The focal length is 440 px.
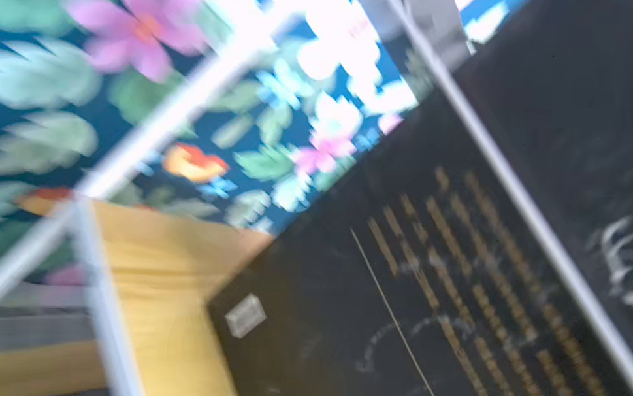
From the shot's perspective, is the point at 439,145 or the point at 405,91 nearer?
the point at 439,145

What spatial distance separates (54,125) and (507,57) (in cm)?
27.1

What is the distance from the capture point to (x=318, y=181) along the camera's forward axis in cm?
51.4

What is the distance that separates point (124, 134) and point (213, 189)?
0.399 ft

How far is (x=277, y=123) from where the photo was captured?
1.275 ft

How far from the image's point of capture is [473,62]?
0.442 ft

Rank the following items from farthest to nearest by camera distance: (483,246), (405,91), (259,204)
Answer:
(259,204), (405,91), (483,246)

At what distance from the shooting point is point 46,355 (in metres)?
0.324

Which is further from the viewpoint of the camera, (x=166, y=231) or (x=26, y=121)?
(x=26, y=121)

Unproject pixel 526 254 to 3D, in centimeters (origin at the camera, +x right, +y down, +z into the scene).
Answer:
(5.8, 1.5, 12.0)

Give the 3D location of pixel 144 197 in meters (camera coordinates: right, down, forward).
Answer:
(-0.151, 0.000, 0.385)

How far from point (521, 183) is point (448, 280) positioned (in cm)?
3.5

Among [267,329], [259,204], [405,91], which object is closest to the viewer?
[267,329]

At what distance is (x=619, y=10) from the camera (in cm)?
11.3

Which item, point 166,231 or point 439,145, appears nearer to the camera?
point 439,145

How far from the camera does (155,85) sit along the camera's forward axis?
0.294m

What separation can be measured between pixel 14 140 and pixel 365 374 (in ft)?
0.847

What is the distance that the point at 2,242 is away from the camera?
0.343 metres

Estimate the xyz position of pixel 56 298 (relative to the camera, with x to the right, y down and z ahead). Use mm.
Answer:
(-250, 91, 420)

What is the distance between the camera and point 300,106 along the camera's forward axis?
0.384 metres

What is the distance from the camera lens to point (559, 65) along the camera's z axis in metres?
0.120

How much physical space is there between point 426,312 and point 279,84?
0.819ft

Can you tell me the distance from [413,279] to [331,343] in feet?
0.145
